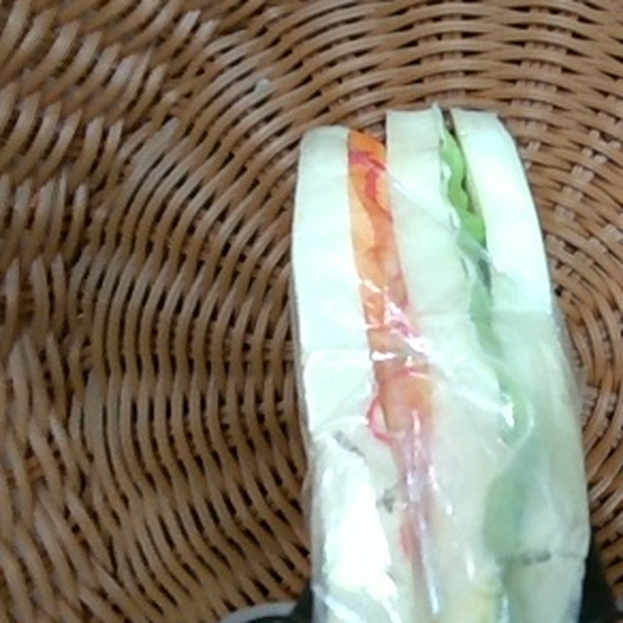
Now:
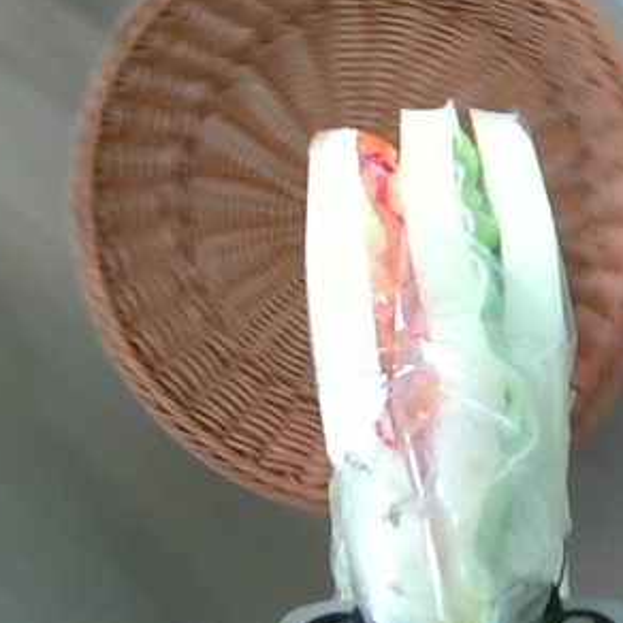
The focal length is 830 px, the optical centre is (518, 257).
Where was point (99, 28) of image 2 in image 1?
out of view
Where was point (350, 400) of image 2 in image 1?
moved
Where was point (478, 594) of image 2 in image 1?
moved
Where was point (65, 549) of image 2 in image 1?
out of view
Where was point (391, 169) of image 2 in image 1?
moved
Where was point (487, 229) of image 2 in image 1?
moved
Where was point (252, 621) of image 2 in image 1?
out of view
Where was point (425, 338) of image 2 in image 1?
moved
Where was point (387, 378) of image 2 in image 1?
moved
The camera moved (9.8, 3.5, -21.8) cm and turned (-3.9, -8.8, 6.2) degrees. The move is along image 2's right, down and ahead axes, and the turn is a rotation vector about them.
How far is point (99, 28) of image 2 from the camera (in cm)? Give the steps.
Same point in image 1: out of view, so can't triangulate
Depth: about 45.8 cm
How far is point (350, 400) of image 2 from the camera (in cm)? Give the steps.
Same point in image 1: it moved, so can't triangulate
Depth: about 14.2 cm
